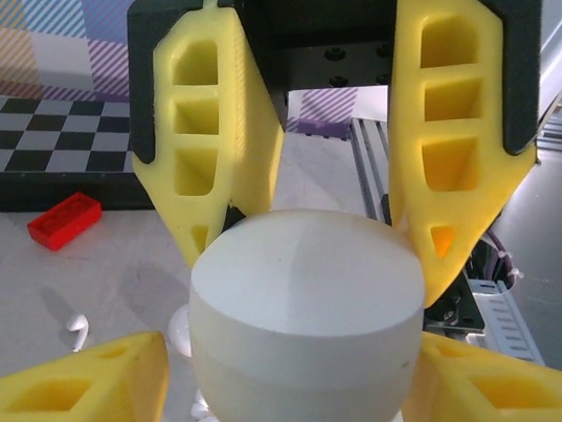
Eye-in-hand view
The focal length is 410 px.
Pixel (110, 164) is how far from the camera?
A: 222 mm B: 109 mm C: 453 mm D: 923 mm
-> C
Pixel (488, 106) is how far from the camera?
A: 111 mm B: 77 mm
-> B
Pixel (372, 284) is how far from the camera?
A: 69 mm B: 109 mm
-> A
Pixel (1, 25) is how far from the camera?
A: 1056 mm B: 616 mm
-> B
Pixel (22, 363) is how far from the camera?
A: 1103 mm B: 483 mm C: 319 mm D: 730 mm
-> C
